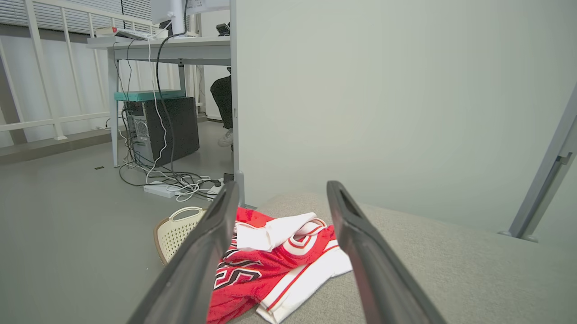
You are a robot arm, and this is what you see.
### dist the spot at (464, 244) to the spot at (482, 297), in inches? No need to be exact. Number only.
5

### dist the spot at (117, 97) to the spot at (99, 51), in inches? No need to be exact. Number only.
48

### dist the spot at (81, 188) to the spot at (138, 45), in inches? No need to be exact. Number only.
36

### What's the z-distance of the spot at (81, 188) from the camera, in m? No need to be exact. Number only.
1.26

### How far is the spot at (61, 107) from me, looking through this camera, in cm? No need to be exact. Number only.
184

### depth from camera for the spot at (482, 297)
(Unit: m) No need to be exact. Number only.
0.27

